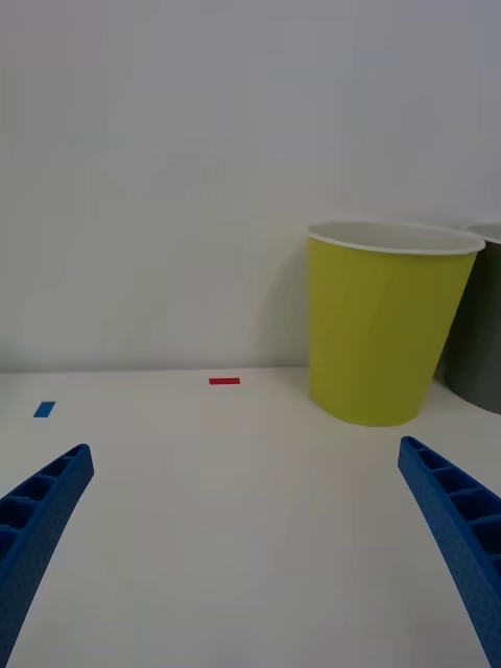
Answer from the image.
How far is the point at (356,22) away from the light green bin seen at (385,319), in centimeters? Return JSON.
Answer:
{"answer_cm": 36.2}
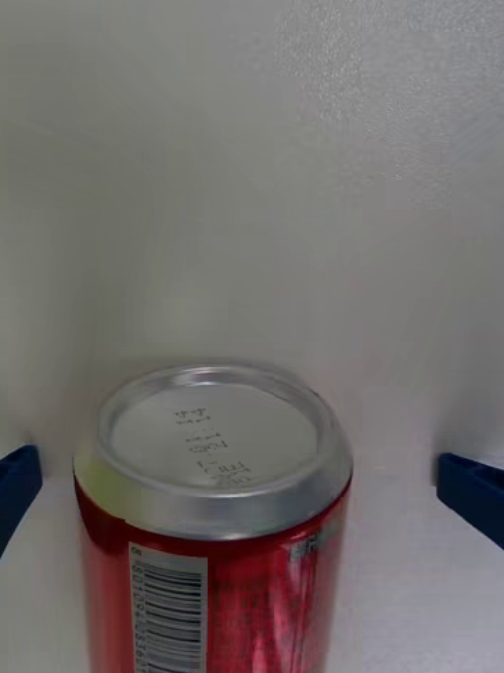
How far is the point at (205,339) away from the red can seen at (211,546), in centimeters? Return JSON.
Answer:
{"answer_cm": 5.4}
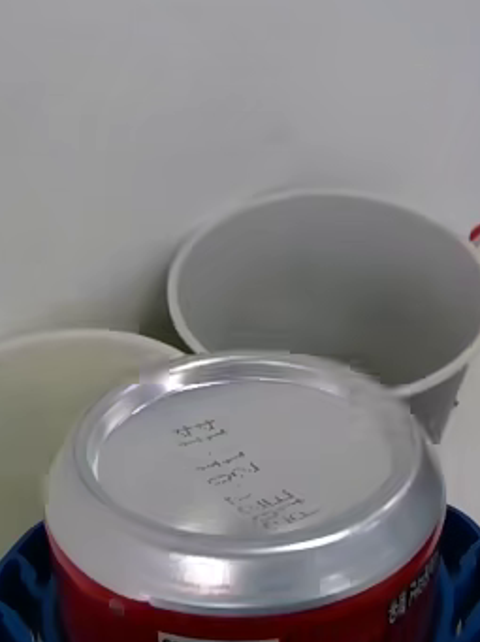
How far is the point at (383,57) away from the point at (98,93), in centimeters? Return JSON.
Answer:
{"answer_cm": 26.0}
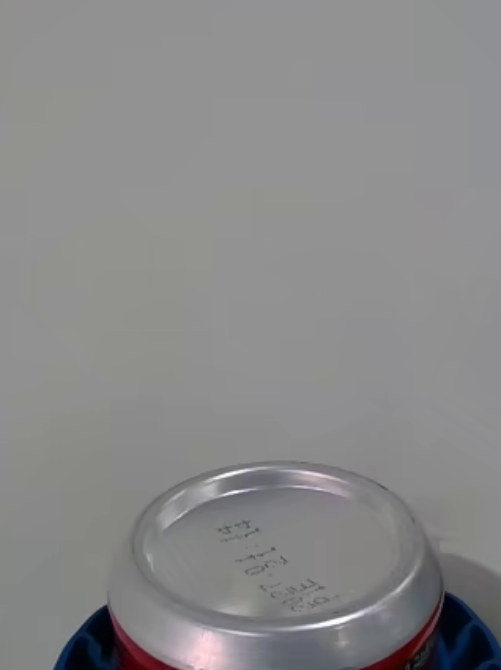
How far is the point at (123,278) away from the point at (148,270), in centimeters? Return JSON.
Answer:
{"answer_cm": 1.5}
